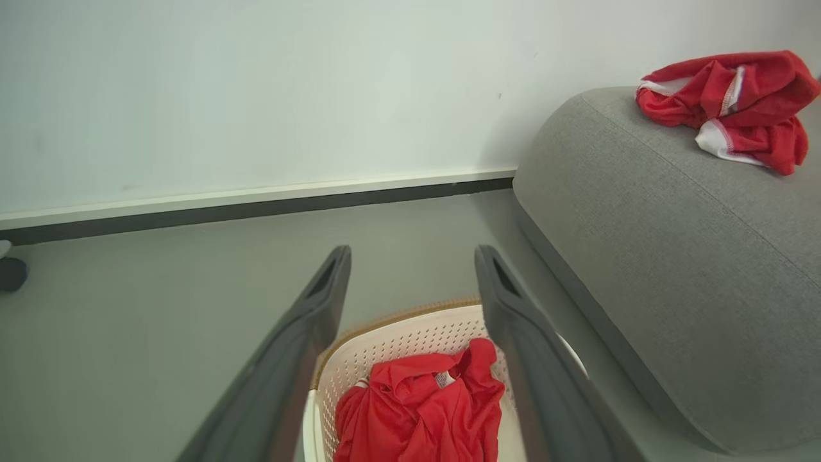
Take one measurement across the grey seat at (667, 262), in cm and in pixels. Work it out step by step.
Actual size ≈ 42.2 cm
Edge pixels: (667, 127), (667, 421)
Size in the image = 421 - 127 = 294 px
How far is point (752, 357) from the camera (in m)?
0.322
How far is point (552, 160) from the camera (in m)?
0.546
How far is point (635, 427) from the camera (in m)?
0.482
